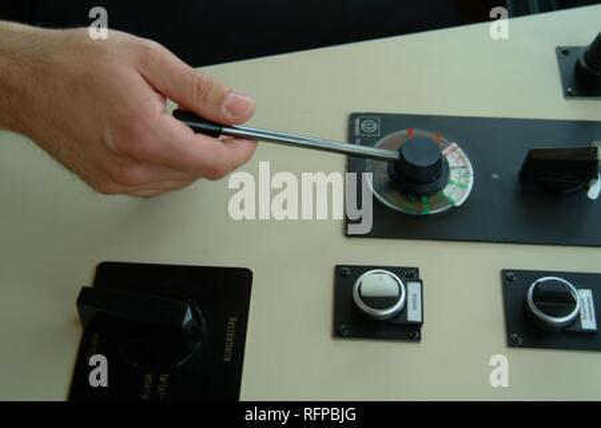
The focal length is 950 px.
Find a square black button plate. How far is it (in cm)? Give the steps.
Location: (363, 324)
Edge pixels: (334, 294), (421, 325)
Size in pixels = √((421 − 334)² + (325 − 294)²) = 92 px
Actual size ≈ 5.0 cm
Depth = focal length × actual size / size in pixels = 950 × 5.0 / 92 = 51.6 cm
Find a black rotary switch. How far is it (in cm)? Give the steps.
Location: (144, 325)
Edge pixels: (78, 302), (202, 344)
Size in pixels = √((202 − 78)² + (344 − 302)²) = 131 px
Actual size ≈ 7.0 cm
Depth = focal length × actual size / size in pixels = 950 × 7.0 / 131 = 50.8 cm
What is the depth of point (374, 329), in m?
0.518
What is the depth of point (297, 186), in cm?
57.0
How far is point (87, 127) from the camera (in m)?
0.517
